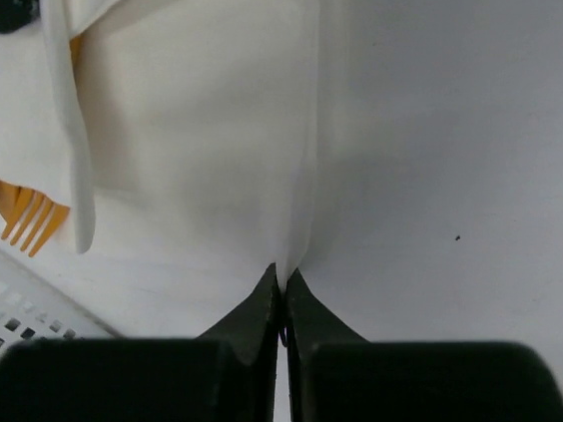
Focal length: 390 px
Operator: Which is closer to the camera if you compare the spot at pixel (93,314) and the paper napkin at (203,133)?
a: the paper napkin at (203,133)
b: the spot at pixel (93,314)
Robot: a
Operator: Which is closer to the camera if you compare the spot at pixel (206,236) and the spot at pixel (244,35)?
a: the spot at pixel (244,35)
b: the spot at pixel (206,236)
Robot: a
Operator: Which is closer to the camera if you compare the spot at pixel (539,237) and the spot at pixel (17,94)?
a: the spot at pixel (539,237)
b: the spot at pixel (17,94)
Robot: a
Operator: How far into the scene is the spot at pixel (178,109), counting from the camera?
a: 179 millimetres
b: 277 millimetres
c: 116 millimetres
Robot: c
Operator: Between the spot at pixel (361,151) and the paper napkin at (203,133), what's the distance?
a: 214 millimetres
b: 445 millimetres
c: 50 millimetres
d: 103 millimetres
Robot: c
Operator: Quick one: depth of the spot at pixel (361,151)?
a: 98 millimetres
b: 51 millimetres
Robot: a
